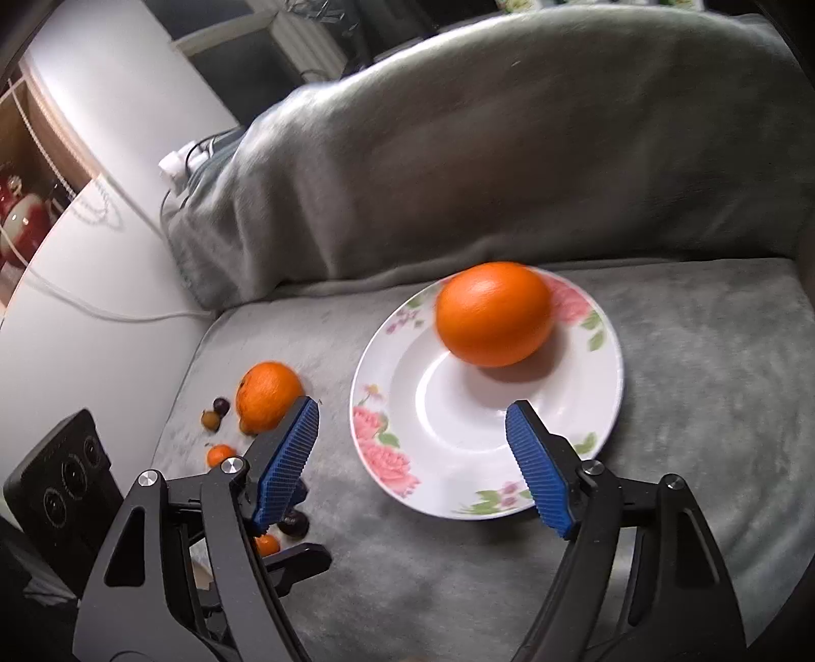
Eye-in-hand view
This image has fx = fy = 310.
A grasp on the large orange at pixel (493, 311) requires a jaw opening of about 3 inches.
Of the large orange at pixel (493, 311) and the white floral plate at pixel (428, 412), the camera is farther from the white floral plate.
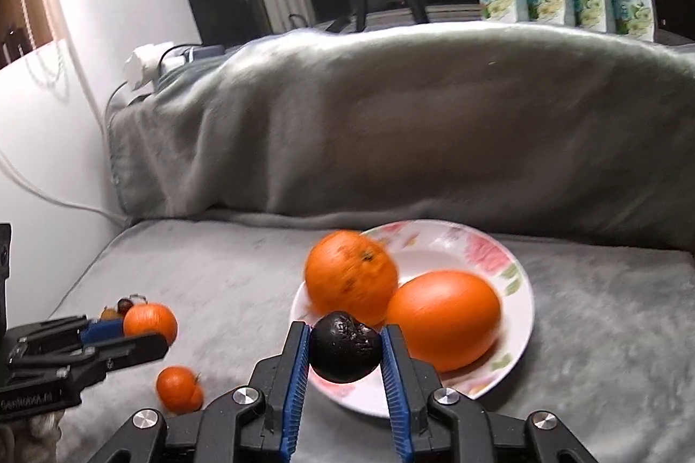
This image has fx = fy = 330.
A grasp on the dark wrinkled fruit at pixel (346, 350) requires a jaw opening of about 1 inch.
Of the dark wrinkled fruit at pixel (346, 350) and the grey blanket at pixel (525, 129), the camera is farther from the grey blanket.
